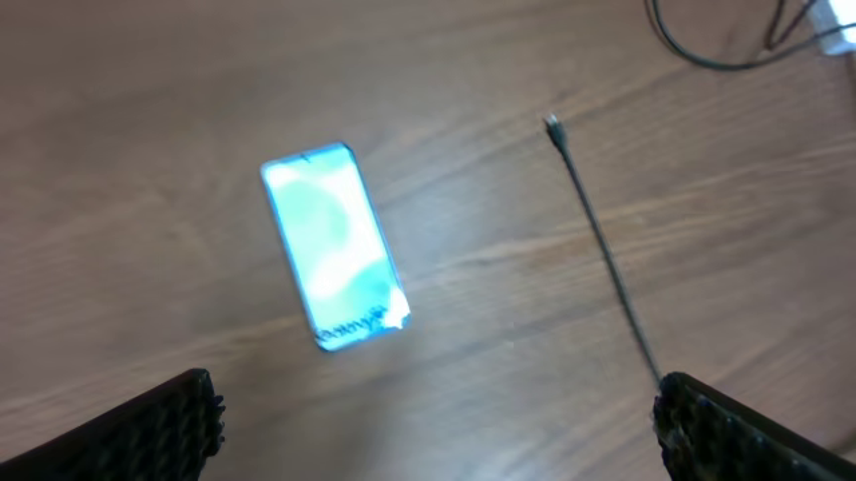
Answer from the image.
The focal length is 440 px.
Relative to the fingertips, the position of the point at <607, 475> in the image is lower.
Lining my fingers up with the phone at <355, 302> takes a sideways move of 59 millimeters left.
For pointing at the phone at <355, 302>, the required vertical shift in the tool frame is down.
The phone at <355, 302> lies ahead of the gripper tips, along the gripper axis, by 220 millimeters.
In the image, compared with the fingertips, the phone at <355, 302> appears higher.
